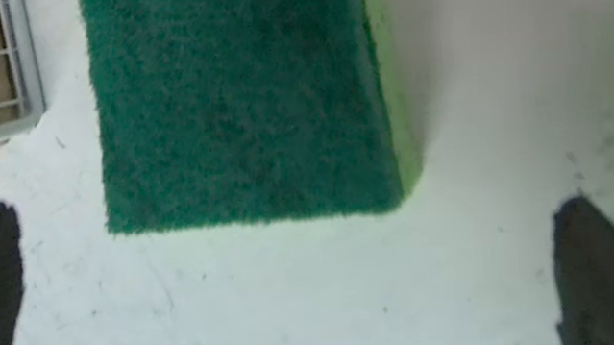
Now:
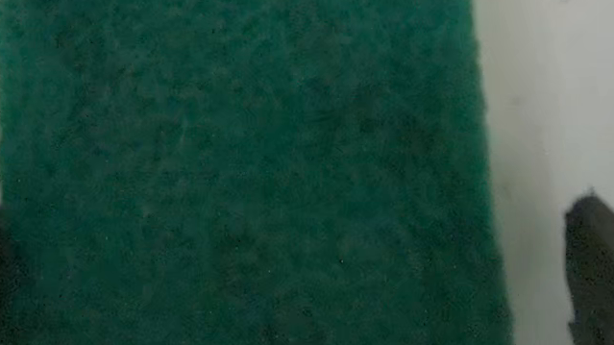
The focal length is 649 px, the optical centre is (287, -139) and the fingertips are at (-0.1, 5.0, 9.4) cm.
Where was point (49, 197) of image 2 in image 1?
[117, 91]
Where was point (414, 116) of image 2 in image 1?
[314, 19]
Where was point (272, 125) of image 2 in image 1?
[231, 34]
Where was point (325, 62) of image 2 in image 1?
out of view
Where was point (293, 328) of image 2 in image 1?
[255, 159]
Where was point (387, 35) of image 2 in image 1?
out of view
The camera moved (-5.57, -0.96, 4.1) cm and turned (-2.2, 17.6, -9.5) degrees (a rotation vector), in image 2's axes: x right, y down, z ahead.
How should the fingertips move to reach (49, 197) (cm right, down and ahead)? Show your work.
Match in image 1: (117, 91)
Lens distortion: small
With the camera's turn undone = (117, 91) rotated by (2.2, -17.6, 9.5) degrees = (-159, 43)
Parallax in x = -159 - 49 = -208 px
Pixels from centre = -159 - 287 = -446 px
Depth = (focal length · move right - pixels from centre · move ahead) / parallax = (649 · (-5.57) - (-446) · 4.1) / (-208) = (-3614.93 - (-1828.6)) / (-208) = -1786.33 / (-208) = 8.6 cm
Right of the camera ≈ -3.1 cm
Down from the camera ≈ 4.2 cm
From the fingertips = (right, down, depth) - fingertips = (-3.1, 4.2, 8.6) - (-0.1, 5.0, 9.4) = (-3.0, -0.8, -0.8) cm
Between the fingers? maybe
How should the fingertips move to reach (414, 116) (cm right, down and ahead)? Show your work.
Match in image 1: (314, 19)
Lens distortion: small
With the camera's turn undone = (314, 19) rotated by (2.2, -17.6, 9.5) degrees = (86, -16)
Parallax in x = 86 - 414 = -328 px
Pixels from centre = 86 - 287 = -201 px
Depth = (focal length · move right - pixels from centre · move ahead) / parallax = (649 · (-5.57) - (-201) · 4.1) / (-328) = (-3614.93 - (-824.1)) / (-328) = -2790.83 / (-328) = 8.5 cm
Right of the camera ≈ 1.7 cm
Down from the camera ≈ 3.1 cm
From the fingertips = (right, down, depth) - fingertips = (1.7, 3.1, 8.5) - (-0.1, 5.0, 9.4) = (1.8, -1.9, -0.9) cm
Between the fingers? no
